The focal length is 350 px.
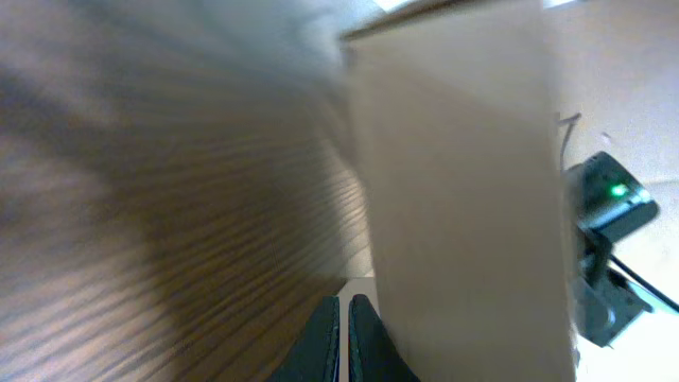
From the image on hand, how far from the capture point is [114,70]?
0.134 meters

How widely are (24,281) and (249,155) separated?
0.121 meters

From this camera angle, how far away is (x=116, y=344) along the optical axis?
0.400ft

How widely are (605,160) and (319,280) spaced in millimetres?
276

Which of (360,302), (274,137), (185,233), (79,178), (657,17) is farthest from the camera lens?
(657,17)

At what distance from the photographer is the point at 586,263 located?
319 mm

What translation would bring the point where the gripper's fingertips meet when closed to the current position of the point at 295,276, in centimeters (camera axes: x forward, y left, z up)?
(13.7, 3.0, -2.3)

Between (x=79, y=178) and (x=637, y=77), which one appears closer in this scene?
(x=79, y=178)

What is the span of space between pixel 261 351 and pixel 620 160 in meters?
0.882

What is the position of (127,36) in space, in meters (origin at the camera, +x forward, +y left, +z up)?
(0.141, 0.088, 0.064)

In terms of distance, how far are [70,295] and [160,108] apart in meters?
0.082

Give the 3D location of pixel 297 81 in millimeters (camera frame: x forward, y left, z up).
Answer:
(268, 35, 86)

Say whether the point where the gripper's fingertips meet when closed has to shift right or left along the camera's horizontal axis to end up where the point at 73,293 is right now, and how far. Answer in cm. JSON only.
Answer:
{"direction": "left", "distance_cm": 8.7}

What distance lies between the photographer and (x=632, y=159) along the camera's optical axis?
74.5cm

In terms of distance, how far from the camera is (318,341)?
6.7 cm

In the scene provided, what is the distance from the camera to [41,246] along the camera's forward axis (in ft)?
0.347

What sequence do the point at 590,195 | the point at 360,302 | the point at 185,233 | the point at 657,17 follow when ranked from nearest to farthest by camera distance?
the point at 360,302
the point at 185,233
the point at 590,195
the point at 657,17

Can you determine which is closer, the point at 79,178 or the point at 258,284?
the point at 79,178

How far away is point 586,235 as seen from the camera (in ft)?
1.018

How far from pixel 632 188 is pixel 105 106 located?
0.374 metres

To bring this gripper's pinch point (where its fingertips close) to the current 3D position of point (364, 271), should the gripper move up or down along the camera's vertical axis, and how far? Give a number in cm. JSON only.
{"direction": "down", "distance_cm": 4.6}

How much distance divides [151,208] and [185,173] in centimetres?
2.4

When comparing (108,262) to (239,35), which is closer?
(108,262)

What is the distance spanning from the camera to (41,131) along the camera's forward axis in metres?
0.110

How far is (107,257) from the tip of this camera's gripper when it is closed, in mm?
89

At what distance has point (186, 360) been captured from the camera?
147 millimetres

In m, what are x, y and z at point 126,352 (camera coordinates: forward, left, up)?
(0.125, 0.079, -0.059)
